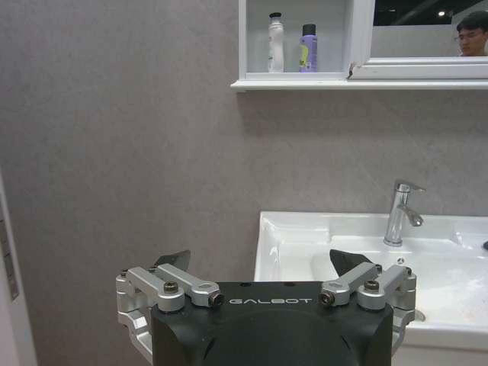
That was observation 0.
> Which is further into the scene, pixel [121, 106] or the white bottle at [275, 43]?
Pixel [121, 106]
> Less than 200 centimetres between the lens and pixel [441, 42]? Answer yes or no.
Yes
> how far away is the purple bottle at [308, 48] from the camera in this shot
Approximately 77.3 centimetres
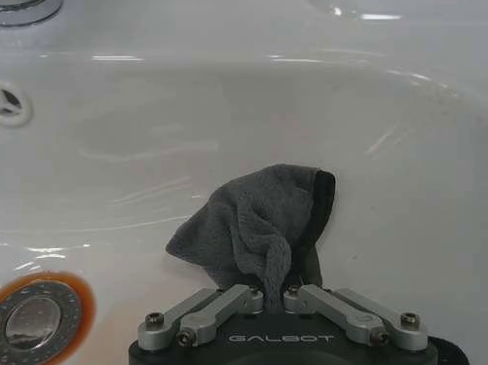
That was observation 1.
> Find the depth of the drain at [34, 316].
Approximately 25.6 centimetres
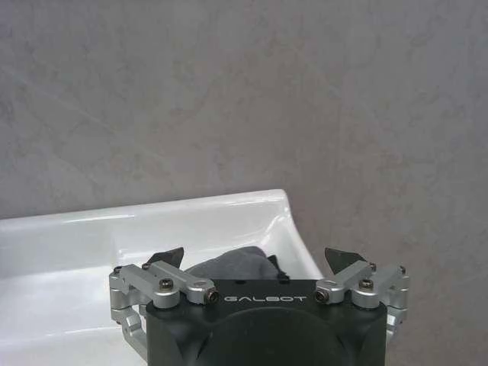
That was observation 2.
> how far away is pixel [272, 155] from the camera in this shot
Approximately 38.5 centimetres
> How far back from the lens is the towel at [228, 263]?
Approximately 29.9 centimetres
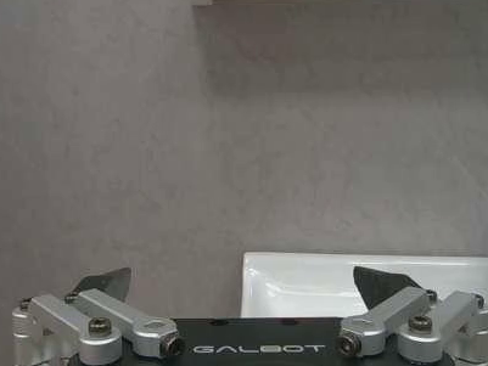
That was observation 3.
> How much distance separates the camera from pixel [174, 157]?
Approximately 71.6 centimetres
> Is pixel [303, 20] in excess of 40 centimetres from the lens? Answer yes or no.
Yes
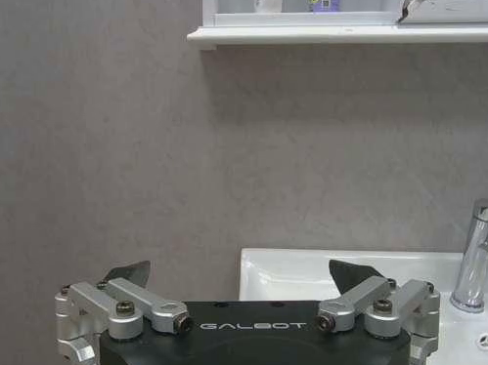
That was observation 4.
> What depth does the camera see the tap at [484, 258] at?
Approximately 64.7 centimetres
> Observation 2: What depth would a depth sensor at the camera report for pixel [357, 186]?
Approximately 42.8 centimetres
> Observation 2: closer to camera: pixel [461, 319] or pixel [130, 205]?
Pixel [130, 205]
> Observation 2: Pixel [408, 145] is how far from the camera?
Approximately 41.4 centimetres
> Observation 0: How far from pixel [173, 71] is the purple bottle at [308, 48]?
Approximately 39.2 centimetres
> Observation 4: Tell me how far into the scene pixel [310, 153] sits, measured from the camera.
Approximately 70.1 centimetres
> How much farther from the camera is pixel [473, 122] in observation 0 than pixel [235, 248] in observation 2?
48.4 centimetres
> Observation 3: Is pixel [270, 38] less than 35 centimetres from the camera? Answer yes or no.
No
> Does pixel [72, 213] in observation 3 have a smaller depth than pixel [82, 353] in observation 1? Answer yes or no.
No
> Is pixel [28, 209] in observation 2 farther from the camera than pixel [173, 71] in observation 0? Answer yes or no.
No
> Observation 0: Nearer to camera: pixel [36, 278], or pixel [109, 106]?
Pixel [109, 106]
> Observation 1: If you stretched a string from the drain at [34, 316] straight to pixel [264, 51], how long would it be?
Approximately 23.0 centimetres
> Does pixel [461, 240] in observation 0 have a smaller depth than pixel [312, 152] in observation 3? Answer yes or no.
No
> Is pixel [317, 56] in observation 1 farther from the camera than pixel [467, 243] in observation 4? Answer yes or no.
No
